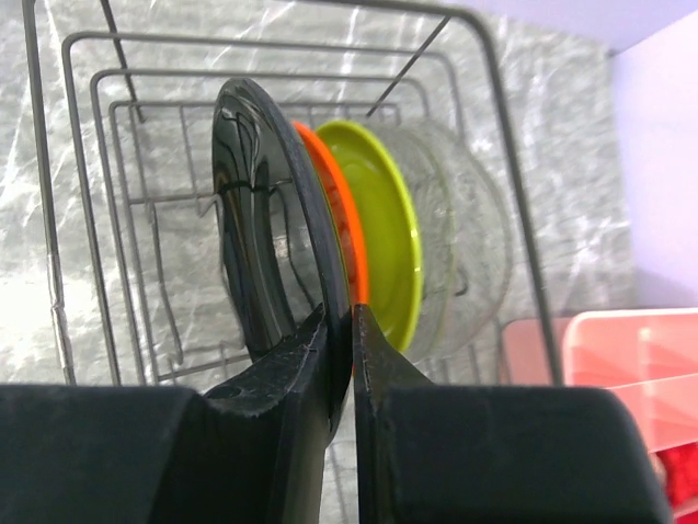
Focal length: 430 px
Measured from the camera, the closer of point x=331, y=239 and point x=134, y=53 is point x=331, y=239.
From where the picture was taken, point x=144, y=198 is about 0.288 meters away.
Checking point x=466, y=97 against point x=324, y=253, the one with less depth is point x=324, y=253.
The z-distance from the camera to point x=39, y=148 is 0.267 meters.
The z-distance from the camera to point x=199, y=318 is 0.296 meters.
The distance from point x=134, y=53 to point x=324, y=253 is 0.262 meters.
